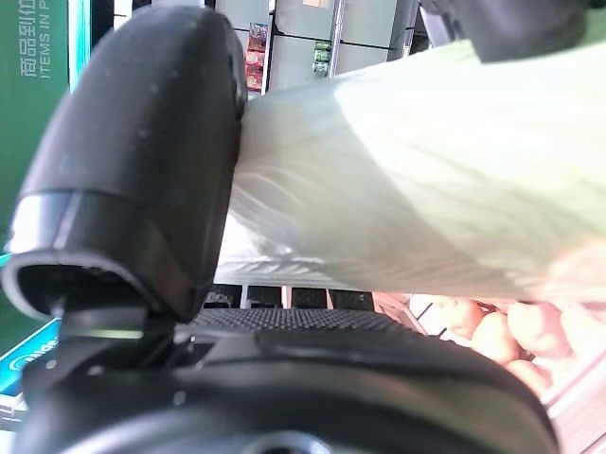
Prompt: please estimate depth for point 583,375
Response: Close to 9.6 inches.

